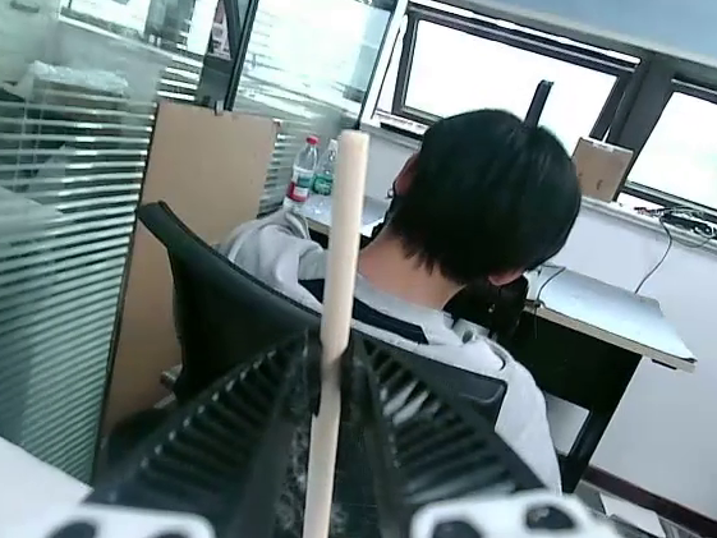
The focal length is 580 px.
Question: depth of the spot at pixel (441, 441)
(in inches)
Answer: 3.8in

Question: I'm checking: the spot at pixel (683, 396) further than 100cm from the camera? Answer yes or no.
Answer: yes

